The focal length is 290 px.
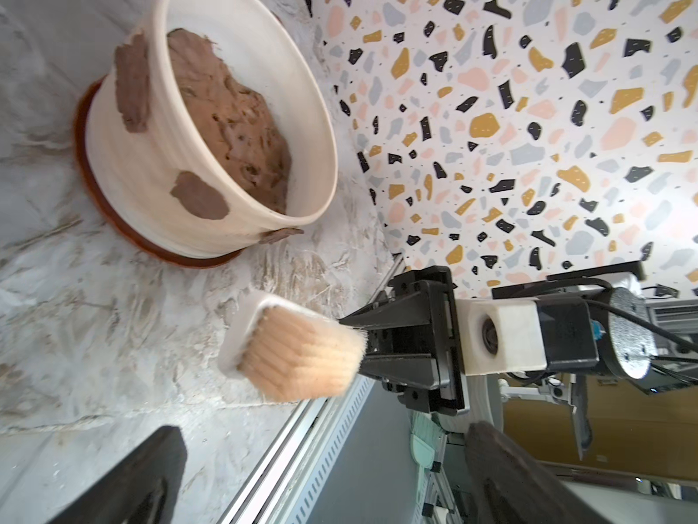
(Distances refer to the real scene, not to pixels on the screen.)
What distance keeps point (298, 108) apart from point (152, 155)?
193 mm

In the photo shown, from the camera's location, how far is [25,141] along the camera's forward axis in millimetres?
232

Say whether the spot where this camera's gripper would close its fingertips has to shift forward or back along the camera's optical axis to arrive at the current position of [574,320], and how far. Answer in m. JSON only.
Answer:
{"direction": "forward", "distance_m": 0.054}

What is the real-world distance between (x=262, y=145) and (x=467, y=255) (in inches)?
28.45

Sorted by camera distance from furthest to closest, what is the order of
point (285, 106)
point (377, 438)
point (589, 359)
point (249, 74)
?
point (377, 438)
point (285, 106)
point (249, 74)
point (589, 359)

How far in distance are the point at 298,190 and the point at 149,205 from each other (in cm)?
16.5

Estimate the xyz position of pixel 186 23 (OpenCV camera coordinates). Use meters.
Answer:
(-0.143, -0.194, 0.253)

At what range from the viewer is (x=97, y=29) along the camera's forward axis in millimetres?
301

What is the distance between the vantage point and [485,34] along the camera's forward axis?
0.696 m

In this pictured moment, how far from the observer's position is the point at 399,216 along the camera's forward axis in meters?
0.919

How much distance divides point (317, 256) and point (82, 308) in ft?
1.179

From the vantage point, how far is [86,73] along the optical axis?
28.2 cm

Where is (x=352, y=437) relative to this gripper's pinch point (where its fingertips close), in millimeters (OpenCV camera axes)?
(11, 249, 440)

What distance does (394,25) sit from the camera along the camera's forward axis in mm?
748

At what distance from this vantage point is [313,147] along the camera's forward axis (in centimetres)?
36.1

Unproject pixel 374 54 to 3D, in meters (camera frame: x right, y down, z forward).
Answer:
(0.063, -0.501, 0.785)

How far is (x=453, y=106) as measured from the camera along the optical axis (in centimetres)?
76.7

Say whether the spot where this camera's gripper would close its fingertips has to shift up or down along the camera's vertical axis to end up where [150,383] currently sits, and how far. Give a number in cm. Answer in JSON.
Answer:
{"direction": "down", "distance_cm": 6.0}

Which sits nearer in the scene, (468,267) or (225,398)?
(225,398)

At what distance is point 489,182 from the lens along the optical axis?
0.799m

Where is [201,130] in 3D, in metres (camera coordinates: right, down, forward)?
(-0.133, -0.109, 0.257)

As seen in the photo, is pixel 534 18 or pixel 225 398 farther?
pixel 534 18

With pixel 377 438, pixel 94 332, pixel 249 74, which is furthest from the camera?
pixel 377 438

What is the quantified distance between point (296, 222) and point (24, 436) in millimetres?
256

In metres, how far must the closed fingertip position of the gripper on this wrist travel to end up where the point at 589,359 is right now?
0.129

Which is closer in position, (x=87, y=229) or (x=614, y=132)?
(x=87, y=229)

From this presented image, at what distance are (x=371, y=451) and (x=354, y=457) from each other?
0.065 metres
